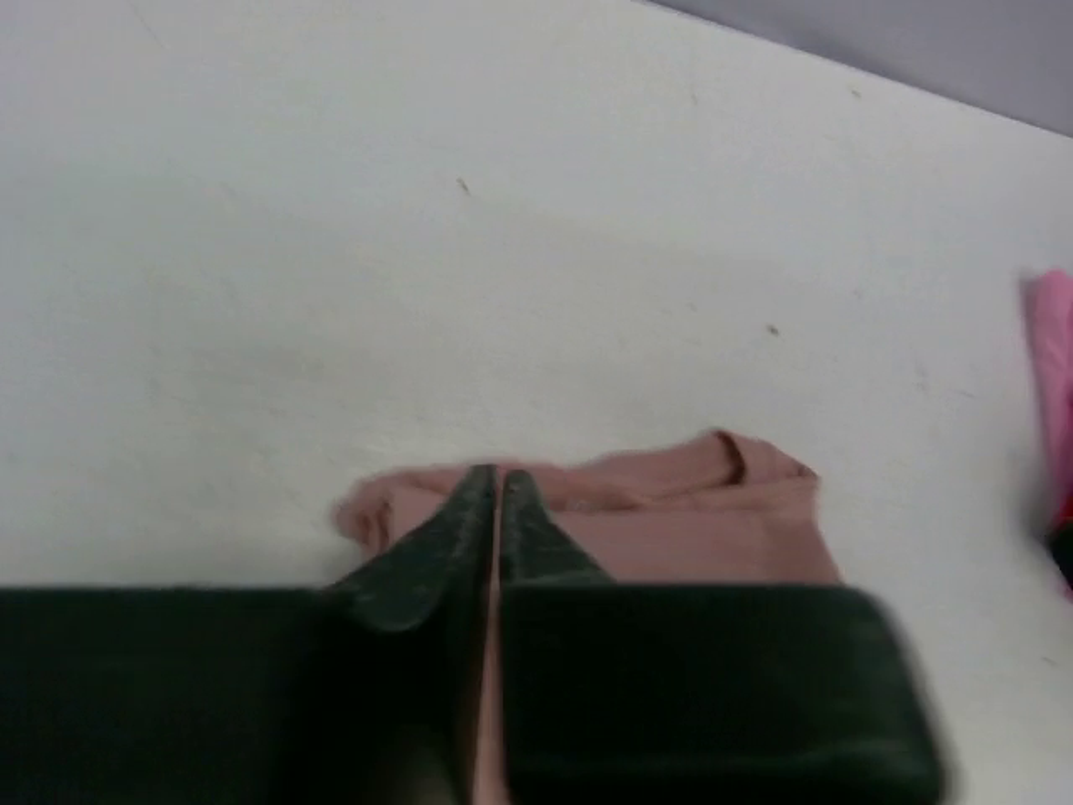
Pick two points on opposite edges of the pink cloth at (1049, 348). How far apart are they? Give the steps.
Physical size: about 13.5 cm
Edges: (1049, 272), (1049, 467)
Size in the image = 467 - 272 = 195 px
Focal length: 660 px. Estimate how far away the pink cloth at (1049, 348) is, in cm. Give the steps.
Depth = focal length * physical size / size in the image = 660 * 13.5 / 195 = 45.7 cm
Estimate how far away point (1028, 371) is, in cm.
45.1
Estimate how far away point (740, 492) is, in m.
0.363
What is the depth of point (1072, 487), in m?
0.427
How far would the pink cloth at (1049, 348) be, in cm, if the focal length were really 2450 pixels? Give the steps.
Depth = focal length * physical size / size in the image = 2450 * 13.5 / 195 = 169.6 cm
